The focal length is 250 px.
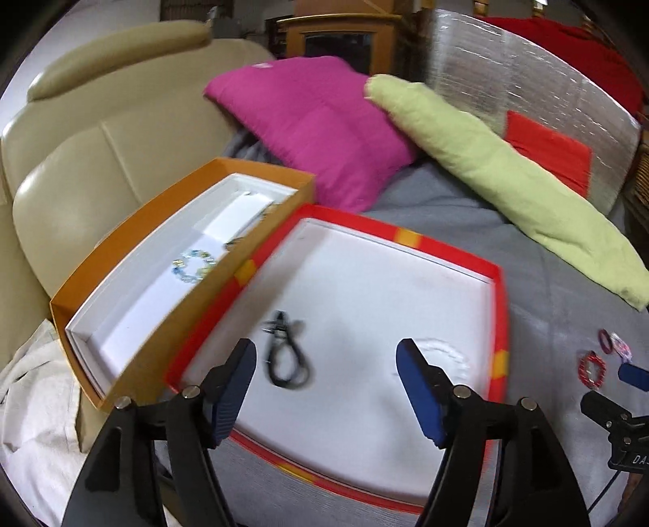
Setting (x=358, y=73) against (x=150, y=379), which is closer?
(x=150, y=379)

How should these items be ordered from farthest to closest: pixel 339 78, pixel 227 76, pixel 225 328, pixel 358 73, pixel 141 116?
pixel 358 73, pixel 339 78, pixel 227 76, pixel 141 116, pixel 225 328

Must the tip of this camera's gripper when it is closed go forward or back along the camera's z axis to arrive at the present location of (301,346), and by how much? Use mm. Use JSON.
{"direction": "forward", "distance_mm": 89}

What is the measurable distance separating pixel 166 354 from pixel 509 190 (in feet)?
1.771

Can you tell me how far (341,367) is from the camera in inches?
8.10

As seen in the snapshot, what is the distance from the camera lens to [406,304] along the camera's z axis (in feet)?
0.805

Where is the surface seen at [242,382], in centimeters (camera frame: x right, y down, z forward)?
(-3.2, 4.1, 8.9)

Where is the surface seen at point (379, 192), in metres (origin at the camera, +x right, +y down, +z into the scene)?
(0.093, -0.144, 0.393)

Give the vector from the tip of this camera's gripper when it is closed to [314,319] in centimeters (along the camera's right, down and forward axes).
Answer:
(-0.9, 0.4, 10.7)

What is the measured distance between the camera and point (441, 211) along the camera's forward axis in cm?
36.9

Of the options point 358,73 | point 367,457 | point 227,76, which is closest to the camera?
point 367,457

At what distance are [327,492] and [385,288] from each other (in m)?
0.207

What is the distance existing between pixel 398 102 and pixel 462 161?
5.92 inches

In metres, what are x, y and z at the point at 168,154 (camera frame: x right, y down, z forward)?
(-0.269, -0.215, 0.332)

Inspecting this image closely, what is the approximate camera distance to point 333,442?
16.5 centimetres

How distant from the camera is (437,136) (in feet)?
1.116

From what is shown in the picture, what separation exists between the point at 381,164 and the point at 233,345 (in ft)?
1.173

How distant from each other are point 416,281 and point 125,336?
341 millimetres

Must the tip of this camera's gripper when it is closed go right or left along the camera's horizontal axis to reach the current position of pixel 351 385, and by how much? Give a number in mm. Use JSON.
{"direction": "right", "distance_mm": 23}

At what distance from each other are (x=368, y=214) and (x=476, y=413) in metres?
0.308

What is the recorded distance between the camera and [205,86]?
0.364 m

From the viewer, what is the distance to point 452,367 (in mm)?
196

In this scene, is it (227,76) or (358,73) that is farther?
(358,73)

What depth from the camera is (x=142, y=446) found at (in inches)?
1.97

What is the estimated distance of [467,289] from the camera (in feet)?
0.850

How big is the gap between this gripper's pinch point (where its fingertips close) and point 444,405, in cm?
7.5

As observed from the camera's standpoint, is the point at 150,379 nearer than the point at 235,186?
Yes
